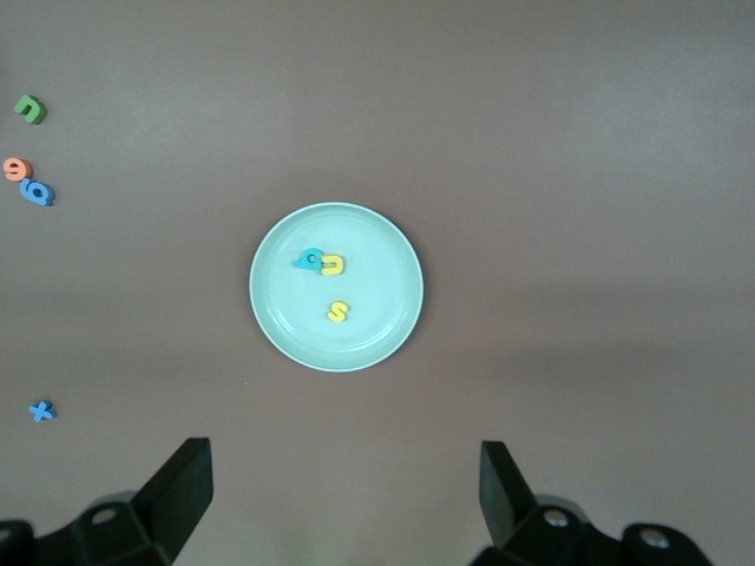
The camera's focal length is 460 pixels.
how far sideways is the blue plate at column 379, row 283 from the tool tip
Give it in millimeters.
right 13 mm
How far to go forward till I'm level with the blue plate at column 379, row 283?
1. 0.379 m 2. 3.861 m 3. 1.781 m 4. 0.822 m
1. 0.379 m
